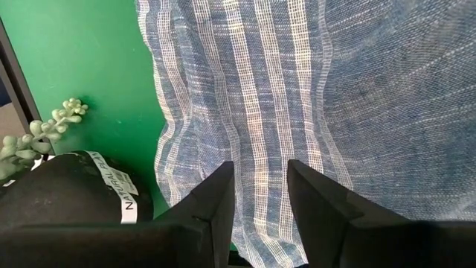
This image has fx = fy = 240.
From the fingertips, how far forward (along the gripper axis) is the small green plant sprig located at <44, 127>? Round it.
0.07 metres along the approach axis.

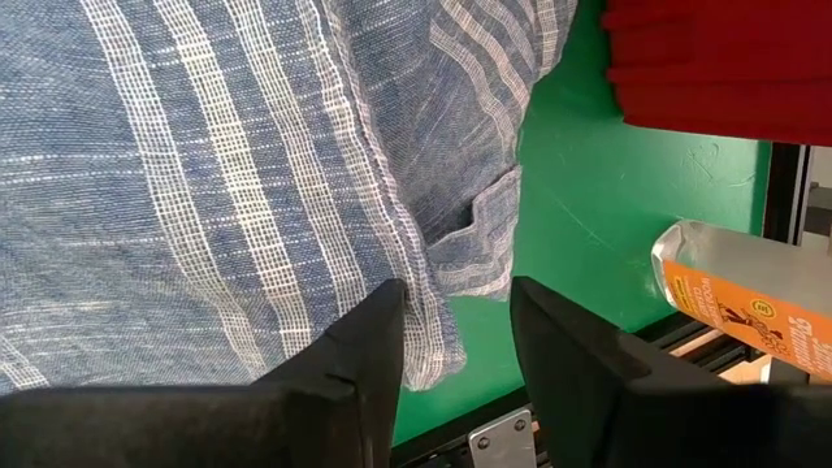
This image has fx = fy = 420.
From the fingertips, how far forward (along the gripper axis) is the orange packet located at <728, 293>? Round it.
0.16 metres along the approach axis.

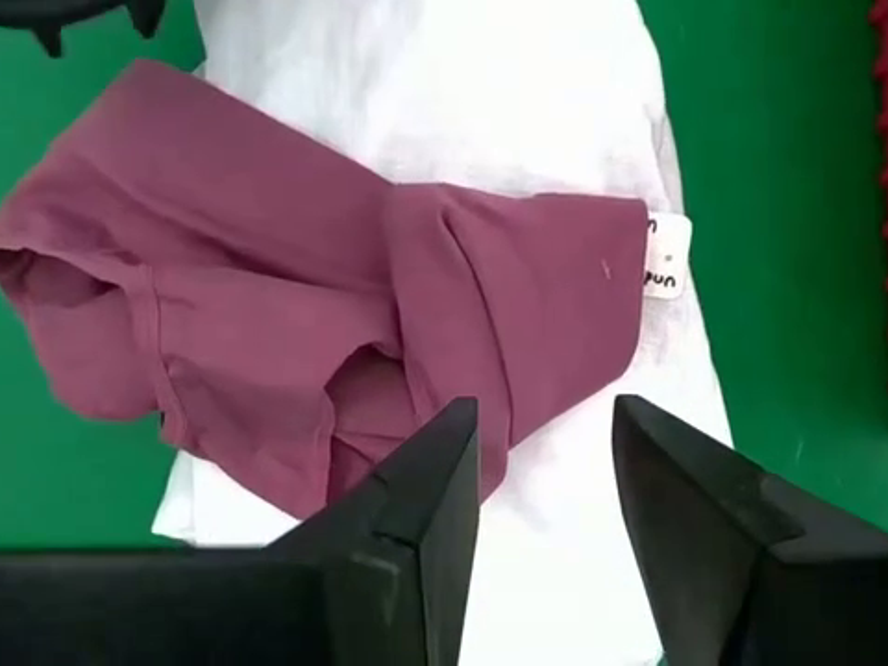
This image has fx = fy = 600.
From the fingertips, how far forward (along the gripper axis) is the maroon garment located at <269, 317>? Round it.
0.09 metres along the approach axis.

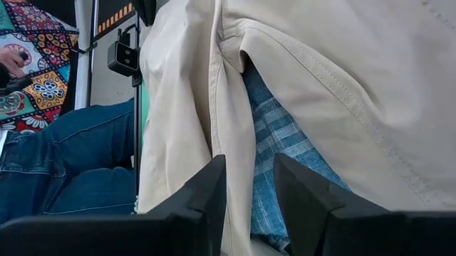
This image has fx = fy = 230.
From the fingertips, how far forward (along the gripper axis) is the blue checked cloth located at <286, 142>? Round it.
0.08 metres along the approach axis.

